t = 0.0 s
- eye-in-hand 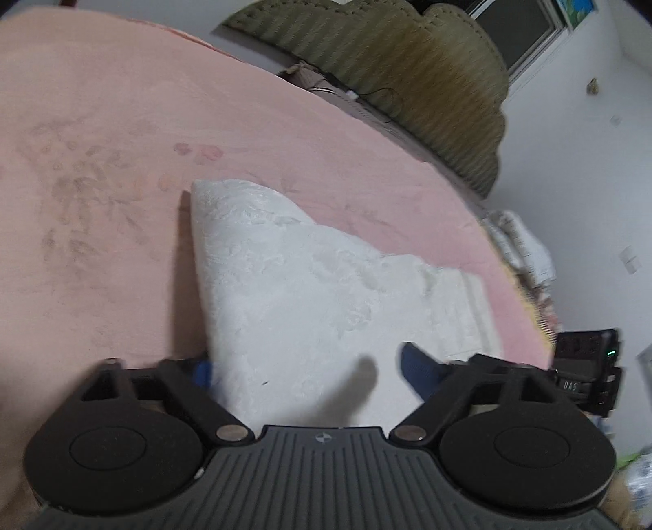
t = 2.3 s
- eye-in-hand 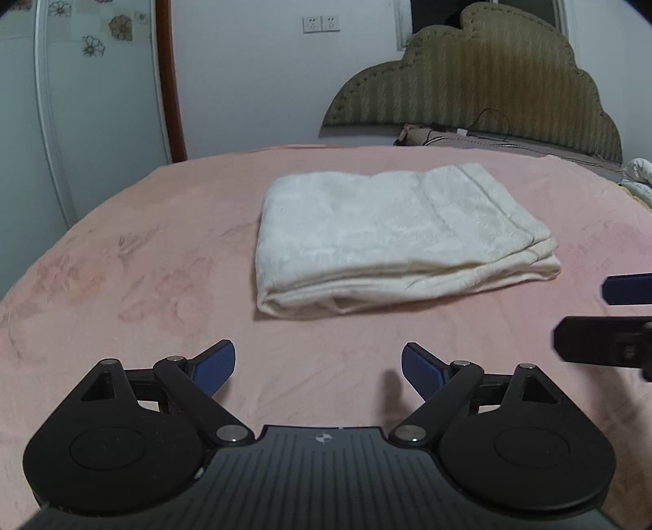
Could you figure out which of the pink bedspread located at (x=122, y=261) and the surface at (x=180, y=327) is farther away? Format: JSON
{"result": "pink bedspread located at (x=122, y=261)"}
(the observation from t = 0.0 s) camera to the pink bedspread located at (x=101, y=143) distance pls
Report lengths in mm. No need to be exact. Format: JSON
{"result_mm": 176}
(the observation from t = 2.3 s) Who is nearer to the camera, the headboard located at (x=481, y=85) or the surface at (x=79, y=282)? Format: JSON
{"result": "surface at (x=79, y=282)"}
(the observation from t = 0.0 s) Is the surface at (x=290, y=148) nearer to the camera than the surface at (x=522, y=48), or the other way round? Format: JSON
{"result": "surface at (x=290, y=148)"}
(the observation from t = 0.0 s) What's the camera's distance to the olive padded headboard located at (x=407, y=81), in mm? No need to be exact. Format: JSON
{"result_mm": 1342}
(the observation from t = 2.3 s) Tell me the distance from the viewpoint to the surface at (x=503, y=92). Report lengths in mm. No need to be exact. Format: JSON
{"result_mm": 1230}
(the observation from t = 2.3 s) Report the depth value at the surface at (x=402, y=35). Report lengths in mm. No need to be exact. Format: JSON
{"result_mm": 1158}
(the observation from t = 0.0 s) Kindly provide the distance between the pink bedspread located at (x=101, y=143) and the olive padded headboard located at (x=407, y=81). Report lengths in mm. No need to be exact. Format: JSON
{"result_mm": 1609}
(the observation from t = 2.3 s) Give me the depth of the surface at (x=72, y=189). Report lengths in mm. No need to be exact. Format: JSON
{"result_mm": 671}
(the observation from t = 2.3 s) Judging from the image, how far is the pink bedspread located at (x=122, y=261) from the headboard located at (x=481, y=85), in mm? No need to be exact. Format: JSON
{"result_mm": 1715}
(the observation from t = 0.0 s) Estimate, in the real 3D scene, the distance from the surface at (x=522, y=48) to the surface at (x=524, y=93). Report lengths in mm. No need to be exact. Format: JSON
{"result_mm": 364}
